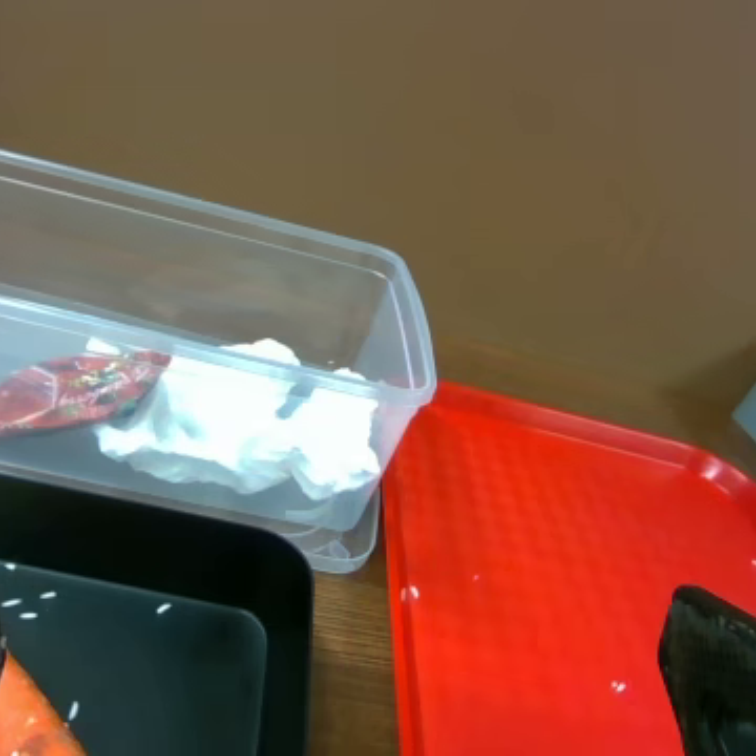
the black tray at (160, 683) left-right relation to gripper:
left
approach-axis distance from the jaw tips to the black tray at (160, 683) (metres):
0.114
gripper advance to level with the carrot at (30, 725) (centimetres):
7.3
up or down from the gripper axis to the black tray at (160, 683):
down
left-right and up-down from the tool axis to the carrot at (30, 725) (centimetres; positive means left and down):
[+9.6, +12.1]
